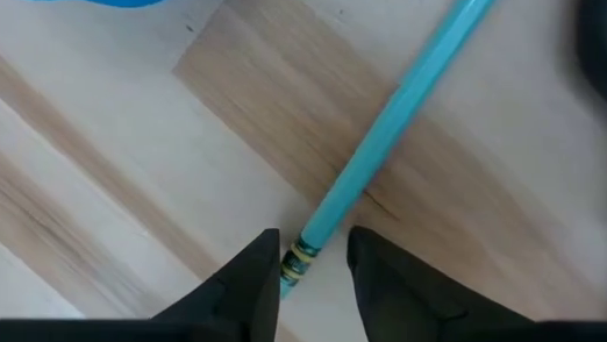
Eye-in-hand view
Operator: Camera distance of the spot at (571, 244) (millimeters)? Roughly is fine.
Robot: That's 103 mm.
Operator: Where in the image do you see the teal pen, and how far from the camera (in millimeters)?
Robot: (397, 108), 95 mm
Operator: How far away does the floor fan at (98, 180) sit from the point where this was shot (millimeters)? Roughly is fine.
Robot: The camera can't see the floor fan from here.
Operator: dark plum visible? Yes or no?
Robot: no
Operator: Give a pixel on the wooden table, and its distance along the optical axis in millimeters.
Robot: (61, 178), 110 mm
